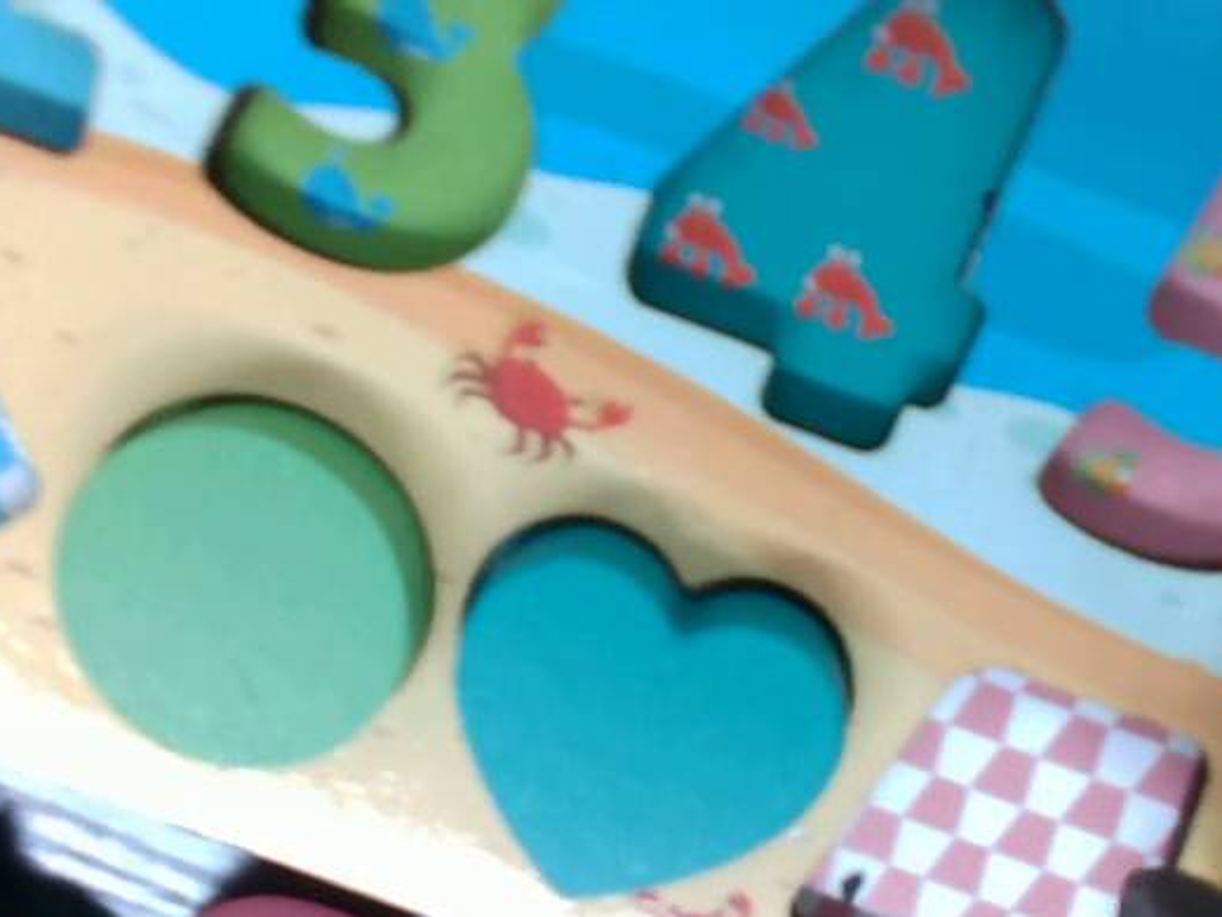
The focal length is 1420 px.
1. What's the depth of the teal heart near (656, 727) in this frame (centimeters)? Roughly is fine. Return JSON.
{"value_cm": 12}
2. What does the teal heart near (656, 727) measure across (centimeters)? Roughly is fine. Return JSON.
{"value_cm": 3}
